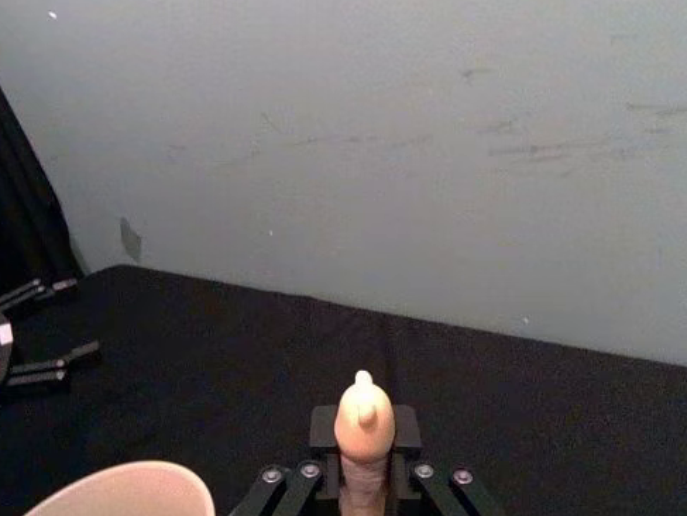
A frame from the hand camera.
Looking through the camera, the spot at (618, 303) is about 40.9cm away.
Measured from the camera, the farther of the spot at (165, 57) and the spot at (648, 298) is the spot at (165, 57).
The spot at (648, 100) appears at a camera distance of 33.4cm.
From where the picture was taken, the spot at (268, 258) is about 64.6cm away.
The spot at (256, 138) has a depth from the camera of 56.4cm.
